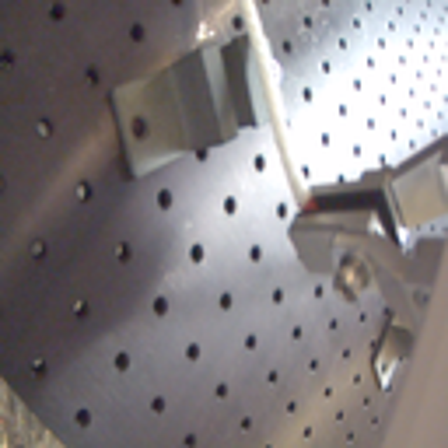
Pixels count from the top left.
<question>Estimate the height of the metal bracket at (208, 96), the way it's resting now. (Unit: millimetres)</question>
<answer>29 millimeters.</answer>
